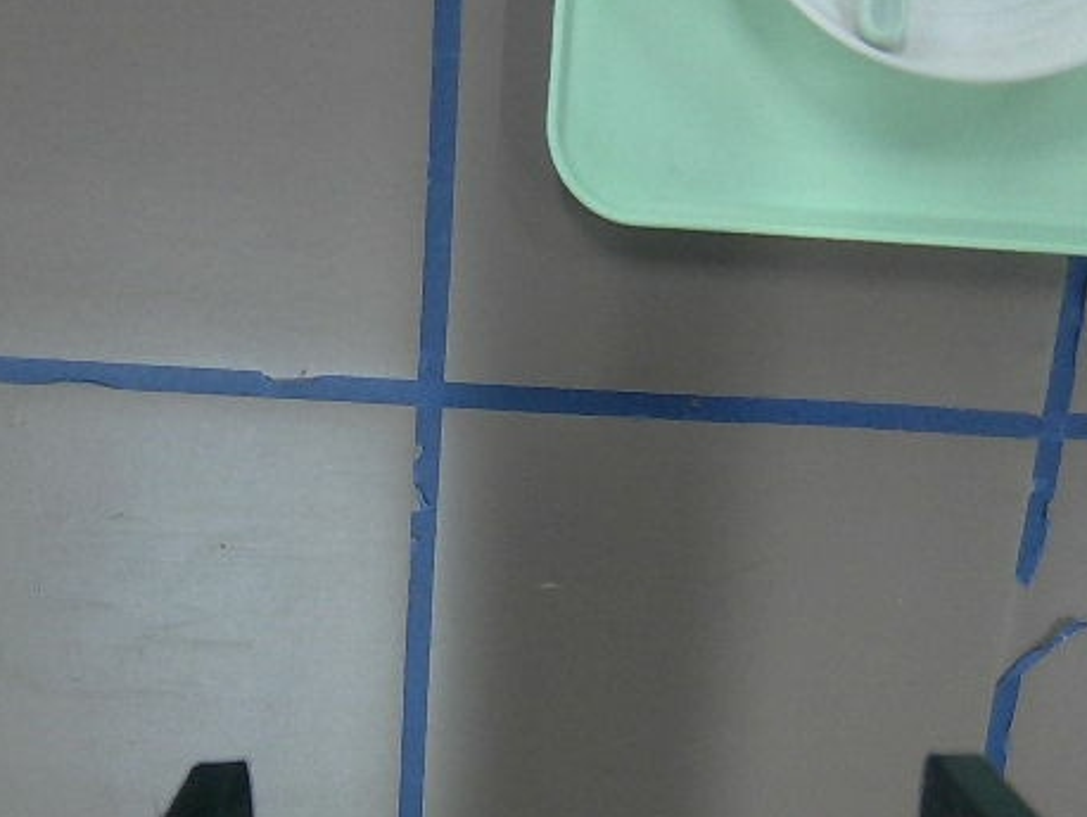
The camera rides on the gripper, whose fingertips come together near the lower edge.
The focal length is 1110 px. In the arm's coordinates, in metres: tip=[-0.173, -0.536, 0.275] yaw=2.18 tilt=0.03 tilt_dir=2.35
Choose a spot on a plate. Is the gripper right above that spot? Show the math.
Plate: at (993, 17)
Going straight down, the gripper lands at: (530, 476)
Error right in the picture ≈ 0.164 m
Error up in the picture ≈ 0.162 m
Picture right, in the arm's axes = (cos(yaw), sin(yaw)) = (cos(2.18), sin(2.18)) = (-0.572, 0.820)
Picture up, in the arm's axes = (-sin(yaw), cos(yaw)) = (-0.820, -0.572)
Move = error right × picture right + error up × picture up = 0.164 × (-0.572, 0.820) + 0.162 × (-0.820, -0.572) = (-0.227, 0.042) m
New position = tip + move = (-0.173, -0.536) + (-0.227, 0.042) = (-0.400, -0.494) m
Length of the move = √((-0.227)² + 0.042²) = 0.231 m
Lined up (within 0.02 m)? 0.231 ≥ 0.02, so no
